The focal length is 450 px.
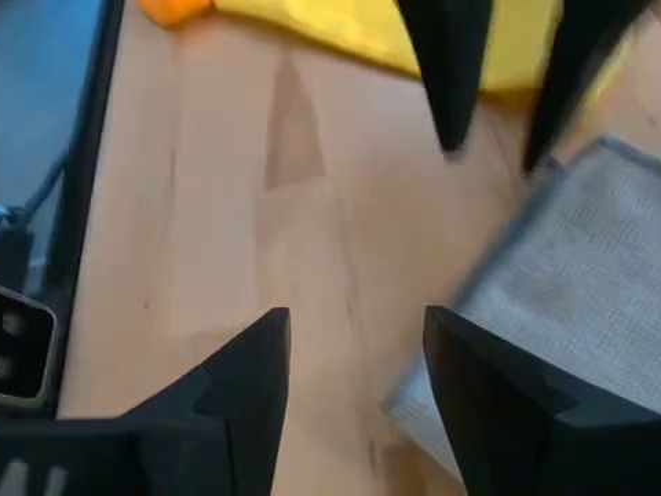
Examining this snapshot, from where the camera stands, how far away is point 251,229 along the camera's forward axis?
213 millimetres

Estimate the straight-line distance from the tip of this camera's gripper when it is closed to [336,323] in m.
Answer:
0.075

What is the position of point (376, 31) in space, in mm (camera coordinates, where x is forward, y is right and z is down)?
(259, 27, -126)

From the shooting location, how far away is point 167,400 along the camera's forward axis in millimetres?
61

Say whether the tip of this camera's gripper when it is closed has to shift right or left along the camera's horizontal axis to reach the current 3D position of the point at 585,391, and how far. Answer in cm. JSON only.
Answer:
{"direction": "right", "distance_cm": 3.0}

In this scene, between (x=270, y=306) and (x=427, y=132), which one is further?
(x=427, y=132)

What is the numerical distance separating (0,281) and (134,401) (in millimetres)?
80

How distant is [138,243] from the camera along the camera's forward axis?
0.222 m

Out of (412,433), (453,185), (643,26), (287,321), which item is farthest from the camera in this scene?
(643,26)

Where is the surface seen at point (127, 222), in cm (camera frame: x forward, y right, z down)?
(23.0, -10.6, -1.3)

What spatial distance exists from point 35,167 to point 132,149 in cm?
6.4

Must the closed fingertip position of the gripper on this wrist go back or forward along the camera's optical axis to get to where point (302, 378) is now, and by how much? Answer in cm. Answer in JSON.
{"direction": "forward", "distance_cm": 6.6}

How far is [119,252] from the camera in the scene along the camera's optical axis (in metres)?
0.221

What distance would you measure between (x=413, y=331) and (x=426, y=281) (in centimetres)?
2.2

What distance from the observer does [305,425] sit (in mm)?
167

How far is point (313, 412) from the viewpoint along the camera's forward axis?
6.63 inches

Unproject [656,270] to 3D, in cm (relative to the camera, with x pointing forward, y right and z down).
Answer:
(17.0, 12.2, 0.9)

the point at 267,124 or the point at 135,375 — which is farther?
the point at 267,124

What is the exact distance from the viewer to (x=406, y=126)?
0.225 metres

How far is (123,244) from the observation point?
0.733 feet

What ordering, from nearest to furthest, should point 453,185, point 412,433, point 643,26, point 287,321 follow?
1. point 287,321
2. point 412,433
3. point 453,185
4. point 643,26

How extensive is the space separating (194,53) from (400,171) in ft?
0.551

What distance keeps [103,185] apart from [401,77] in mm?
174

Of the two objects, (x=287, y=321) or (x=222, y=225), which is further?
(x=222, y=225)

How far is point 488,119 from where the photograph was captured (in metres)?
0.218

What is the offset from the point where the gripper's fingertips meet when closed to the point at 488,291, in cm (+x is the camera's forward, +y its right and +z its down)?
(6.8, 5.5, -0.2)

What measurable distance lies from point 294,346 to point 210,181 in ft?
0.336
